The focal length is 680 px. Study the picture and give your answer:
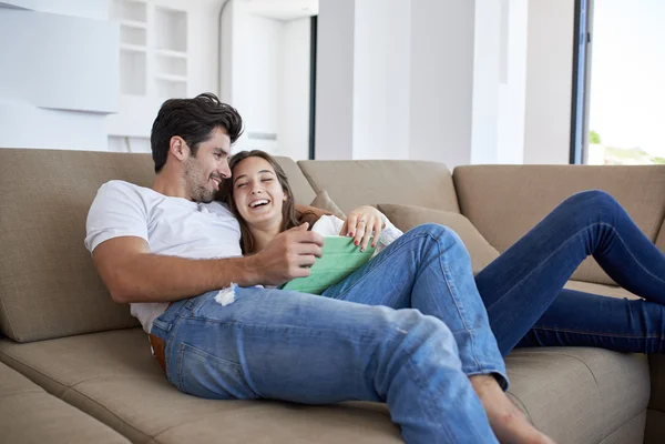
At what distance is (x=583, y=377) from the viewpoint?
58.7 inches

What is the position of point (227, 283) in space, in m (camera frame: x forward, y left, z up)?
(1.30, 0.20, -0.12)

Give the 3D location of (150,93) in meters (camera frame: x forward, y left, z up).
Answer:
(6.90, 1.86, 1.31)

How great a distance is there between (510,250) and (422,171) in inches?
50.3

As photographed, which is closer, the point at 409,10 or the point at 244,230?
the point at 244,230

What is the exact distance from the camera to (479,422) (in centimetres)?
99

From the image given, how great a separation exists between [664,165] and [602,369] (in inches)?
51.6

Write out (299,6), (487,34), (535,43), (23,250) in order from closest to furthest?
1. (23,250)
2. (487,34)
3. (535,43)
4. (299,6)

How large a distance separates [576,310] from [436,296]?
0.53m

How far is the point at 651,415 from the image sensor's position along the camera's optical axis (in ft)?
5.85

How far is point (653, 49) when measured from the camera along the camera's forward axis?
498 cm

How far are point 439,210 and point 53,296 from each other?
151 cm

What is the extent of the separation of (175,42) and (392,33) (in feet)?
11.6

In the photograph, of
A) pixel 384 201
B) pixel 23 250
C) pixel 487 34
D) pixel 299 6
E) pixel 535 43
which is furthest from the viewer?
pixel 299 6

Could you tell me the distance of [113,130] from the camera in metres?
6.53

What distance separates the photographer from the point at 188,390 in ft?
4.03

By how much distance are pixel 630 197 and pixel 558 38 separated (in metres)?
3.28

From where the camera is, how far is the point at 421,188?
273cm

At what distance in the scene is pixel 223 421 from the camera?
107cm

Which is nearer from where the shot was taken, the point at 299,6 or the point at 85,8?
the point at 85,8

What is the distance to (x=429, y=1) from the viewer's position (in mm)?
4281

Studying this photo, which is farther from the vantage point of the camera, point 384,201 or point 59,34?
point 59,34

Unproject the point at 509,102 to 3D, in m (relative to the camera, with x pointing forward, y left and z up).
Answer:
(4.87, -1.27, 0.86)
